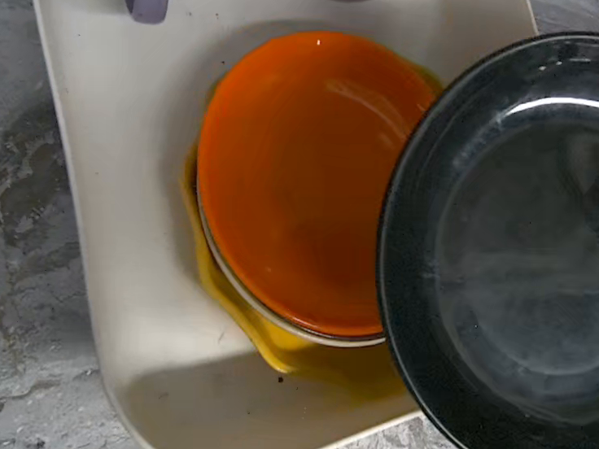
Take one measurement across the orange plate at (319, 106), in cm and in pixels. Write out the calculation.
Real size ≈ 14.9 cm
Edges: (273, 310), (336, 32)
Size in pixels = √((336 − 273)² + (310 − 32)²) = 285 px
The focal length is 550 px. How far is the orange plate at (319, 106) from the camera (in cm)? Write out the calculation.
Distance = focal length × real size ÷ size in pixels = 550 × 14.9 ÷ 285 = 28.8 cm
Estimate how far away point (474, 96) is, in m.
0.19
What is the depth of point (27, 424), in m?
0.25
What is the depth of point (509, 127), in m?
0.21
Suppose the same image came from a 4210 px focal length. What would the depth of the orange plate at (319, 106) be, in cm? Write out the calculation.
Distance = focal length × real size ÷ size in pixels = 4210 × 14.9 ÷ 285 = 220.1 cm
